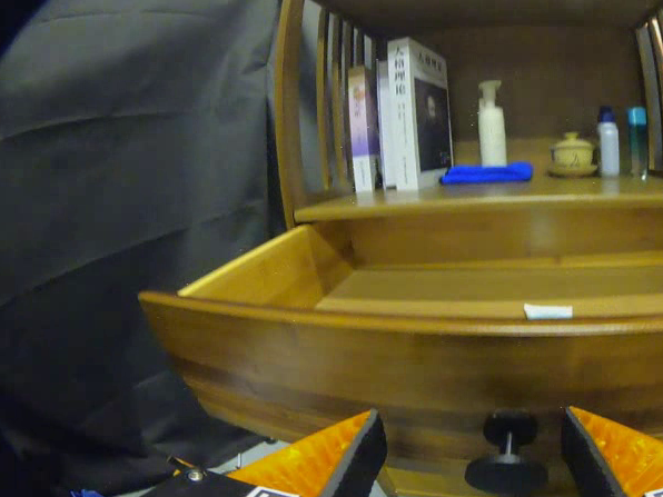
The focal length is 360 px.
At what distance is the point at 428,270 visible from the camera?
46.5 cm

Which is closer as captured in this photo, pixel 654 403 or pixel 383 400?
pixel 654 403

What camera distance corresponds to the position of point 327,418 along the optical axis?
19.8cm

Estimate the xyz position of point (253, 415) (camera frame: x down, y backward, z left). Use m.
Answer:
(0.135, -0.242, 0.069)

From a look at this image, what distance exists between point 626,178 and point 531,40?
367 millimetres

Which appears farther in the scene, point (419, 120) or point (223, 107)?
point (223, 107)

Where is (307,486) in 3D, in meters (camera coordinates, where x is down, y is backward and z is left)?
(0.079, -0.088, 0.016)

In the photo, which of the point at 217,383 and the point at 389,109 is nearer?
the point at 217,383

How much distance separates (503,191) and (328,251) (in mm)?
228

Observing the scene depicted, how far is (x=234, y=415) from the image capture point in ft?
0.85

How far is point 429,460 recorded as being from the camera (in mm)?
173

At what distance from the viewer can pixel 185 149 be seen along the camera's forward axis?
2.966 feet

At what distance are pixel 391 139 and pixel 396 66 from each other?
0.13 metres

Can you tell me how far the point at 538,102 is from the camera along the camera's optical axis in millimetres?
550

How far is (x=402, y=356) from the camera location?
0.15 metres

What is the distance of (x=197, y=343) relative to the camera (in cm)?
23.8

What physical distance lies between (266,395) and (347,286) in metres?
0.27

